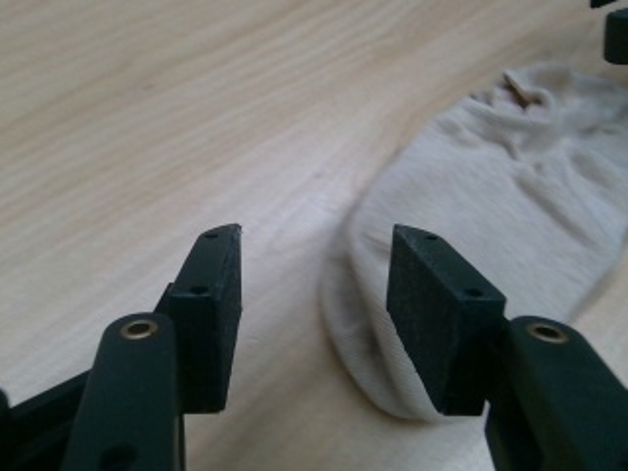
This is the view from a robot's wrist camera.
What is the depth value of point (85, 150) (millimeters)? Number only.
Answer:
175
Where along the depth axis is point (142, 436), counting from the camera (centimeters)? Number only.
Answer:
4.7
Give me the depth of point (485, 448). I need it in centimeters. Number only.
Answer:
13.5
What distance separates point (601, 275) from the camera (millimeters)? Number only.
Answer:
165
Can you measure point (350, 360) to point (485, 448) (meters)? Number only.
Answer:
0.048
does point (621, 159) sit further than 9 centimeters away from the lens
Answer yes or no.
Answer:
yes
